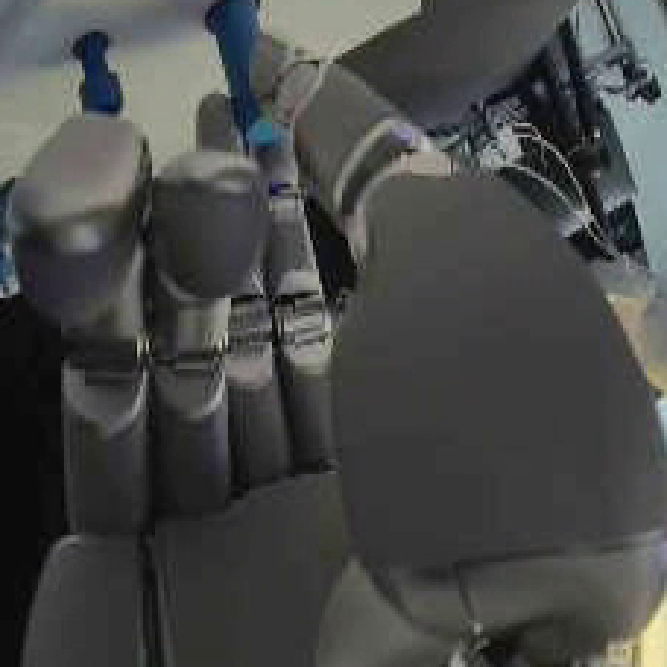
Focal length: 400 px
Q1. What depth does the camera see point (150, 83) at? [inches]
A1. roughly 5.4 in

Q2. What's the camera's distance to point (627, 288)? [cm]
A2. roughly 43.3 cm

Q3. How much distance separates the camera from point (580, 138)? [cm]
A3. roughly 50.9 cm

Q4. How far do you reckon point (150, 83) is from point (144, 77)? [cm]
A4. roughly 0.7 cm

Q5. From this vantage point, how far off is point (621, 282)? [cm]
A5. roughly 44.0 cm

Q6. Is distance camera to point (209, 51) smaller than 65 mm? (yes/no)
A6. no

